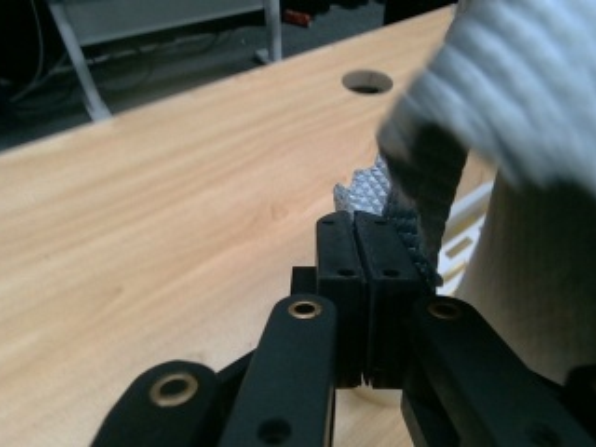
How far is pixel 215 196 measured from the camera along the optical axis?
28.1 centimetres

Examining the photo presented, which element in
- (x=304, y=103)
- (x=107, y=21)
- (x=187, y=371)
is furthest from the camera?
(x=107, y=21)

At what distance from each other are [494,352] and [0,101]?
4.886 ft

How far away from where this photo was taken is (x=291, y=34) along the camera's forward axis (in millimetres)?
1989

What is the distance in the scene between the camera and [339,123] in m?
0.340

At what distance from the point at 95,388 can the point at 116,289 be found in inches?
2.19

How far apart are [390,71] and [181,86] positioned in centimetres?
140.3

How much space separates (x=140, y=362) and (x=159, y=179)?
0.138 m

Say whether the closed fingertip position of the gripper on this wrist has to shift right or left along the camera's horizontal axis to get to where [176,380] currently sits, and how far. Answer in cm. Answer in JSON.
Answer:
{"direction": "left", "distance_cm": 3.1}

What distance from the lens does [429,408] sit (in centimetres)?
6.9

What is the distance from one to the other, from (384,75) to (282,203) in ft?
0.675

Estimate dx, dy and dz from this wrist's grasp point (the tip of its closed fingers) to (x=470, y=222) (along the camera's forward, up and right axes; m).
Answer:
(0.130, 0.008, 0.092)

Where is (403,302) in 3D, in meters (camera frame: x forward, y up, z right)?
(0.078, -0.015, 0.021)

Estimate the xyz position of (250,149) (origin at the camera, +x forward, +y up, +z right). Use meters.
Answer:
(0.317, 0.057, -0.037)

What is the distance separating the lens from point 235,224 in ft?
0.862

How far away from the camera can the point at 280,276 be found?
233mm

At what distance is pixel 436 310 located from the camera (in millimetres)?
72

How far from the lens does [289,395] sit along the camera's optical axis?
0.180 ft

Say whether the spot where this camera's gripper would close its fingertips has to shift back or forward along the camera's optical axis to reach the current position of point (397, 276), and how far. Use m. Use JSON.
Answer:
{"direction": "back", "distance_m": 0.035}

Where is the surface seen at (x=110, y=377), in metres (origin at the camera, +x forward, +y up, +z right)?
(0.196, -0.074, -0.090)

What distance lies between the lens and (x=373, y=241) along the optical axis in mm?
92

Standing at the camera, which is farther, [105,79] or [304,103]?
[105,79]

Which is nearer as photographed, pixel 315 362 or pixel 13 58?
pixel 315 362

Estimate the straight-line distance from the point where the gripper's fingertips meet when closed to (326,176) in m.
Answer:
0.187

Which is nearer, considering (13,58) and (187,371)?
(187,371)

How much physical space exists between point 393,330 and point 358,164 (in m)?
0.234

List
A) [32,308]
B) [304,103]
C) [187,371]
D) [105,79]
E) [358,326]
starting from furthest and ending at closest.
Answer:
[105,79] > [304,103] > [32,308] > [358,326] > [187,371]
